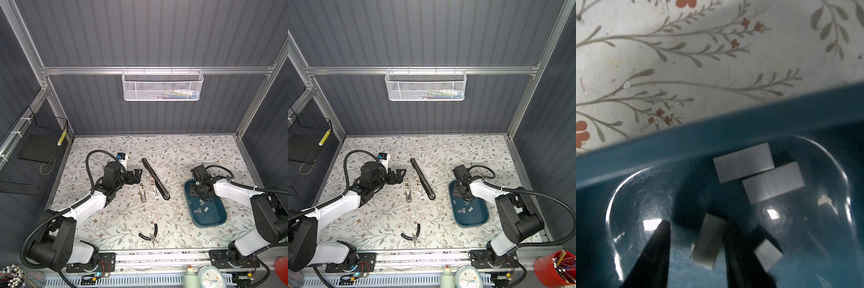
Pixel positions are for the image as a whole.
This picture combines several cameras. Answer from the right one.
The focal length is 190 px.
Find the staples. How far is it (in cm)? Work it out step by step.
Pixel: (743, 163)
Endpoints: (716, 171), (771, 155)
Size in pixels = √((771 − 716)² + (171 − 155)²) = 57 px
Actual size ≈ 2.7 cm
Distance = focal length × actual size / size in pixels = 190 × 2.7 / 57 = 9.0 cm
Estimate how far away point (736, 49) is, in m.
0.09
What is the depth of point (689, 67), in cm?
9.7
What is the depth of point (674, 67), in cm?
9.8
